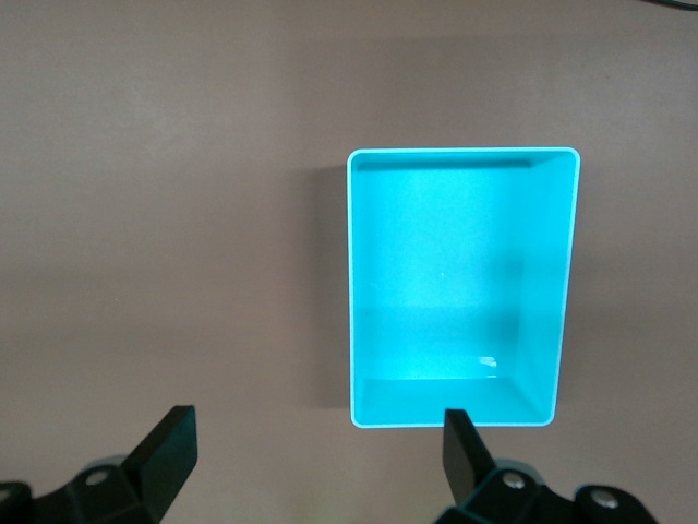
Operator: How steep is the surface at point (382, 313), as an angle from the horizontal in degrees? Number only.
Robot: 0
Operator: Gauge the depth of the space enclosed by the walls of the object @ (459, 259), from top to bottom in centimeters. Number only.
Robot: 9.1
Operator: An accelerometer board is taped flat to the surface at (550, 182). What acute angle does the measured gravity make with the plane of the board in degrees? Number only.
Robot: 4
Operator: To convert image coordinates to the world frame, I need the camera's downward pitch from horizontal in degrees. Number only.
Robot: 78
